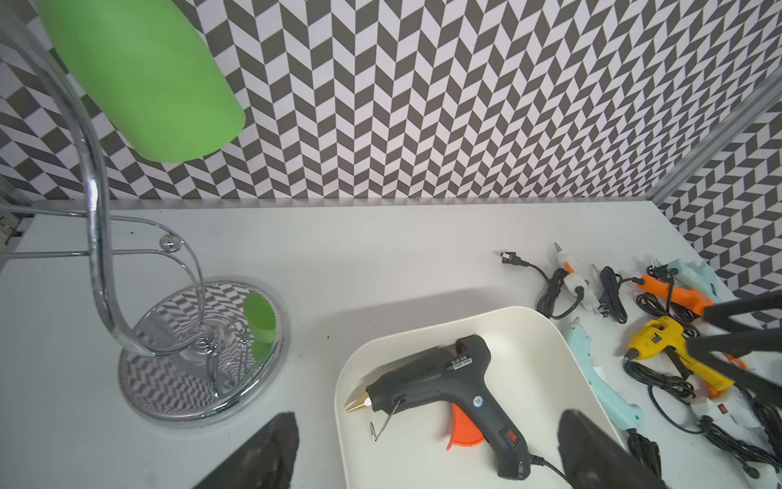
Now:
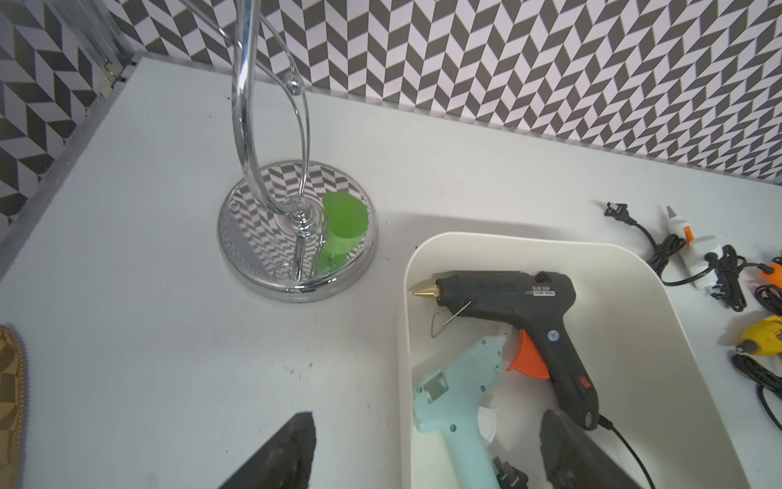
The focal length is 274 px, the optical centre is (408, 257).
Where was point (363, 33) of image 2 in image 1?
[259, 153]
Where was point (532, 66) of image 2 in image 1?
[414, 153]
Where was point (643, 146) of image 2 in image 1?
[531, 191]
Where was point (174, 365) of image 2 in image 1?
out of view
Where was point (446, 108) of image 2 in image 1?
[353, 194]
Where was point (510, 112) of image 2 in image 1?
[410, 187]
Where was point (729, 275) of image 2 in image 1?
[610, 293]
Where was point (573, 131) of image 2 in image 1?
[470, 191]
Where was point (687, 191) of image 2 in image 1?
[571, 223]
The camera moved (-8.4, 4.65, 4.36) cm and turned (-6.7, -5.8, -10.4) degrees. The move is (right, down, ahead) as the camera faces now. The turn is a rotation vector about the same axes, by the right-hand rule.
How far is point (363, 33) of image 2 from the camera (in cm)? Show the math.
Same point in image 1: (259, 153)
Lens distortion: small, but non-square pixels can throw off triangulation
Estimated depth ≈ 34.0 cm
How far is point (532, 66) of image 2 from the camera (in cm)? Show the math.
Same point in image 1: (414, 153)
Lens distortion: small, but non-square pixels can throw off triangulation
Estimated depth ≈ 38.2 cm
